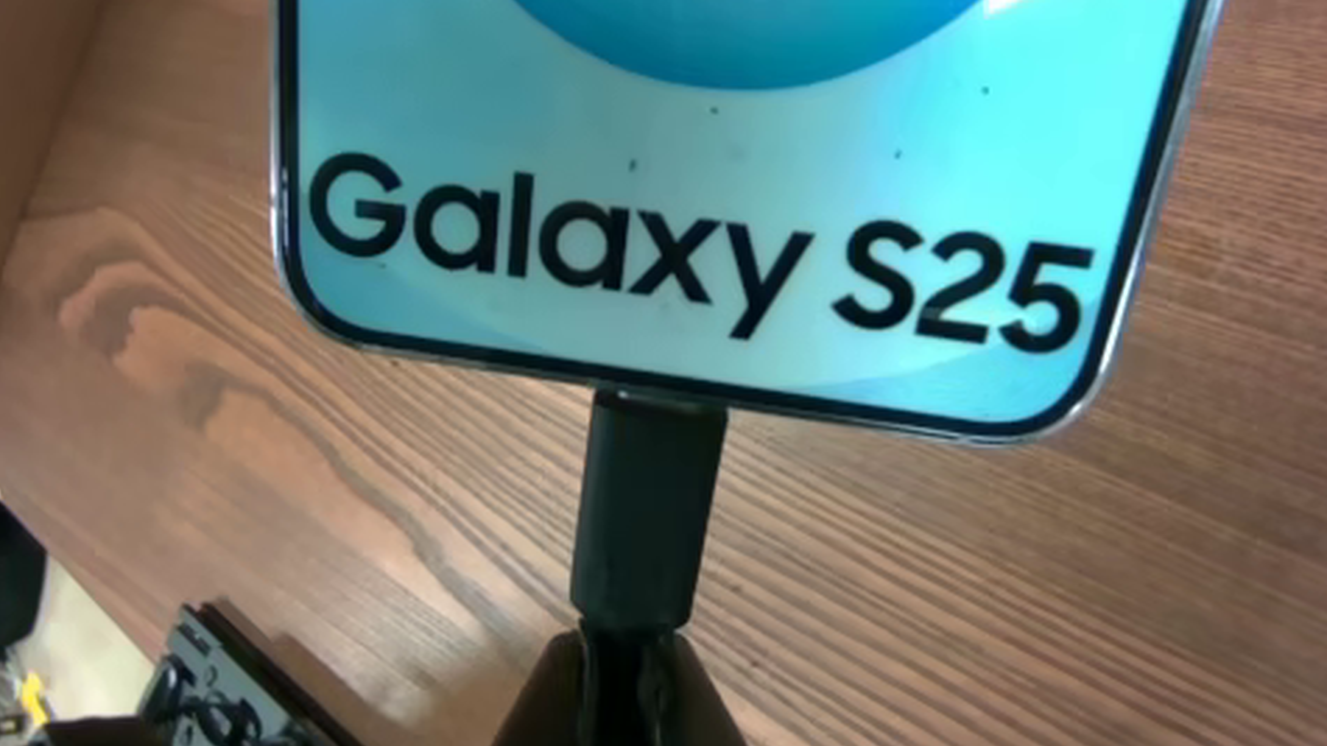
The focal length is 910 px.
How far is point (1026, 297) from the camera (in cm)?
7.4
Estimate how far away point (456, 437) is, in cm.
46.8
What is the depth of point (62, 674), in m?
1.965
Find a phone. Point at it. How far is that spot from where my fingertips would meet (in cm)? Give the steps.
Where the fingertips would meet: pixel (620, 673), depth ≈ 9.5 cm
Phone: pixel (733, 96), depth ≈ 7.1 cm
Ahead = object depth - fingertip depth = 7.1 - 9.5 = -2.4 cm
Right of the fingertips ≈ 0.9 cm
Down from the fingertips ≈ -5.4 cm
Distance = √(ahead² + right² + down²) = √((-2.4)² + 0.9² + (-5.4)²) = 6.0 cm
